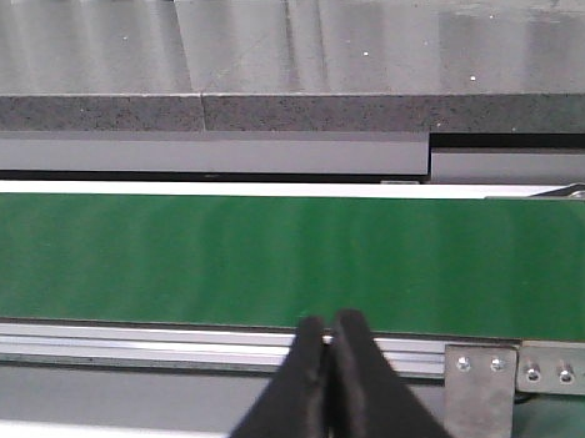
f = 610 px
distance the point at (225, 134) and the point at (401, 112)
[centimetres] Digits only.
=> 17.7
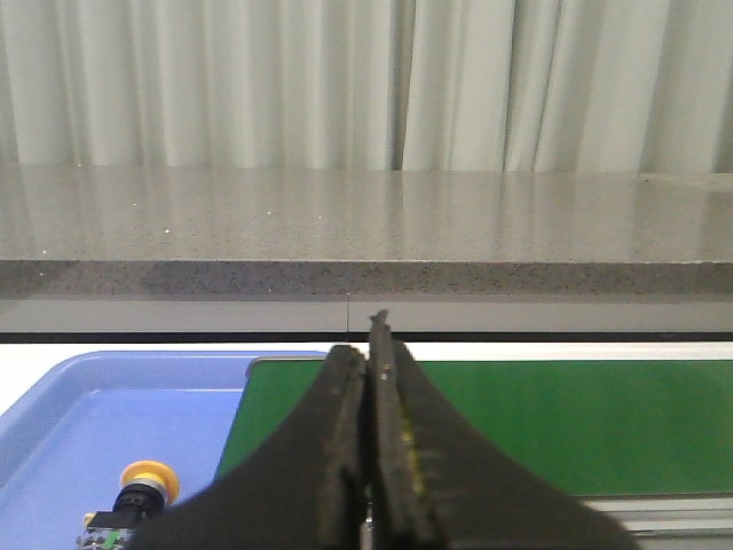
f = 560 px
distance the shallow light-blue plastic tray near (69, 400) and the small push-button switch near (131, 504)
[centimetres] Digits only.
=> 17.7
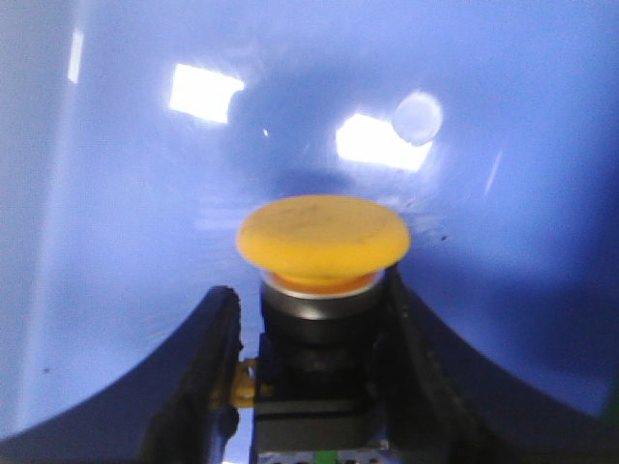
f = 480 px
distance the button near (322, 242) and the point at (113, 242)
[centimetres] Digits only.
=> 8.4
